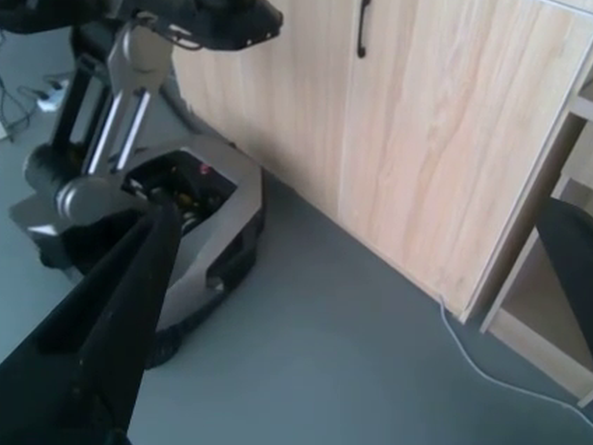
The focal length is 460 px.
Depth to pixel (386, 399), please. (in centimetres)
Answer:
Somewhere near 96.0 centimetres.
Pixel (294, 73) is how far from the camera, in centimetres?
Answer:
Close to 103.5 centimetres.
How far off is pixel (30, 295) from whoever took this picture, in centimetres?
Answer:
It's roughly 111.1 centimetres from the lens.
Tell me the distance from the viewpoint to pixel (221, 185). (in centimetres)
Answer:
Approximately 109.4 centimetres.
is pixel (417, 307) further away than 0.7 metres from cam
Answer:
yes
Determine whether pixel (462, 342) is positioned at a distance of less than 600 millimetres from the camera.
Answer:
no
